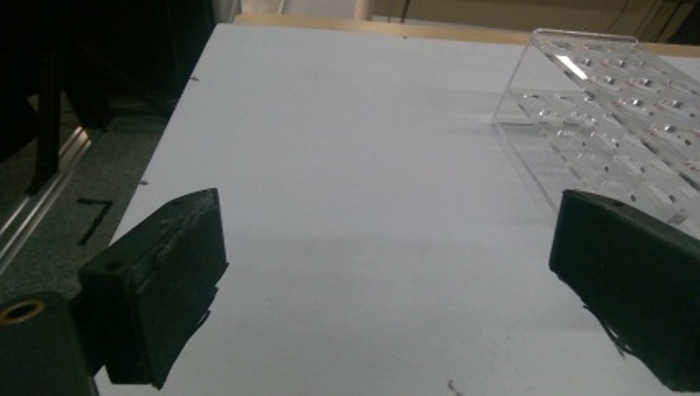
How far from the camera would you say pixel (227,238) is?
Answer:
0.182 metres
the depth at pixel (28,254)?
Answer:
1.006 metres
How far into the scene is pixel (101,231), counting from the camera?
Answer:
1.084 metres
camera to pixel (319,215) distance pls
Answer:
0.200 metres
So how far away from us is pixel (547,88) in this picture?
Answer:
0.346 metres
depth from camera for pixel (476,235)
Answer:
0.201 metres
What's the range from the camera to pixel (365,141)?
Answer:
0.254 metres
